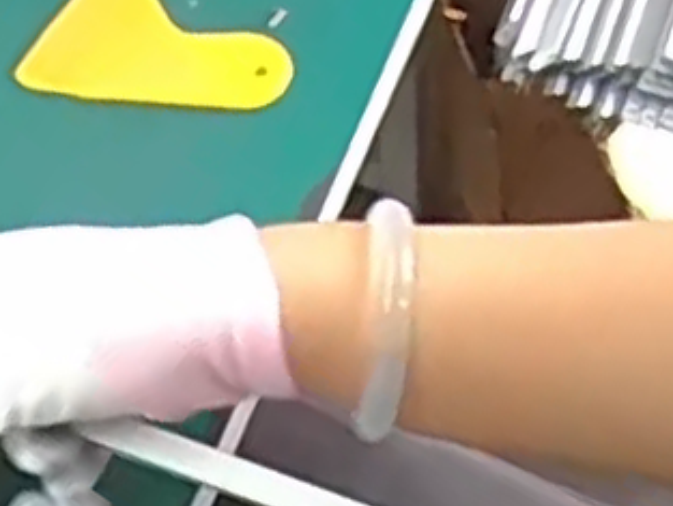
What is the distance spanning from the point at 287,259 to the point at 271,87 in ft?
0.556

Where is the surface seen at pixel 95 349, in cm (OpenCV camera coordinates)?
(-7.0, 2.8, 40.8)

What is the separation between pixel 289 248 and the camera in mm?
421

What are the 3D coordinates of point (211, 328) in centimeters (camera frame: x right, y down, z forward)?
(-3.6, 2.2, 40.5)

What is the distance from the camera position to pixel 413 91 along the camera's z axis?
4.080ft

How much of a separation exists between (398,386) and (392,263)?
38mm

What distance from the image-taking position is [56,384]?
41.1 cm

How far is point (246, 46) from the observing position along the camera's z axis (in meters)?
0.579

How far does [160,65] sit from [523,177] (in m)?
0.598

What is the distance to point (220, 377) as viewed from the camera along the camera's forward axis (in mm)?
423

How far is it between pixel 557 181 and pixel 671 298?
0.706 metres

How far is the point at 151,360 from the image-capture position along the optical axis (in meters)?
0.410

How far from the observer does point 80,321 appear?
41.6 cm

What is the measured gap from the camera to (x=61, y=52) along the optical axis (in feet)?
1.895

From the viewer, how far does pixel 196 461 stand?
44.5cm

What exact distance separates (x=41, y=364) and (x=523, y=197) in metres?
0.777

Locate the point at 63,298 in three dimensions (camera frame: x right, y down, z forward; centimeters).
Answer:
(-8.2, 1.4, 42.4)

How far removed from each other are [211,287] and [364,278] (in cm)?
4.8
